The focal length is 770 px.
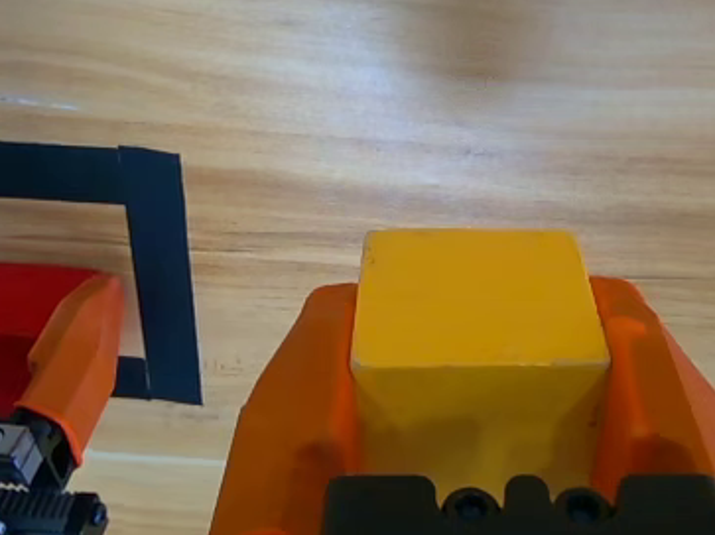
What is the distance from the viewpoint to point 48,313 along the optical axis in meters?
0.25

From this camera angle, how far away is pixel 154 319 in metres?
0.29

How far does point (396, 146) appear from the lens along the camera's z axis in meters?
0.24

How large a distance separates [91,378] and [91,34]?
102mm

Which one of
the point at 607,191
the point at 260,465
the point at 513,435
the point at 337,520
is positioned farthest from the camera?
the point at 607,191

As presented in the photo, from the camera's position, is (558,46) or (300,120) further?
(300,120)

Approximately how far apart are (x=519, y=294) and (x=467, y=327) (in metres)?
0.01

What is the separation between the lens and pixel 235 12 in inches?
8.97

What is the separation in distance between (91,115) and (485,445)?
0.18m

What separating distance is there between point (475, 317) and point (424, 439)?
2.1 centimetres

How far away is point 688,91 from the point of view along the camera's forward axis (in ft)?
0.73

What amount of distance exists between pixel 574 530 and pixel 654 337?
5.0 cm

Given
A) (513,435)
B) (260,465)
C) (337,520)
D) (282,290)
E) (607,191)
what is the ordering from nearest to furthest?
1. (337,520)
2. (260,465)
3. (513,435)
4. (607,191)
5. (282,290)

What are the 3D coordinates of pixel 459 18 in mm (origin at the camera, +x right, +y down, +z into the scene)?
(30, -72, 220)

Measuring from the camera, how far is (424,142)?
0.24m

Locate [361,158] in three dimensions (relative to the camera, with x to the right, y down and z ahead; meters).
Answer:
(0.002, -0.034, 0.245)

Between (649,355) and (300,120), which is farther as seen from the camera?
(300,120)

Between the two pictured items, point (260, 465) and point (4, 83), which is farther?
point (4, 83)

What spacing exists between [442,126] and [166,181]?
9.1 cm

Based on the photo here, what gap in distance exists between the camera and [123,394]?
0.998 feet

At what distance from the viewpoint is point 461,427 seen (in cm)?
12.2

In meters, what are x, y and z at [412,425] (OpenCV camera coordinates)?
(0.009, 0.025, 0.122)

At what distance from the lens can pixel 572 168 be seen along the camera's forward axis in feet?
0.78
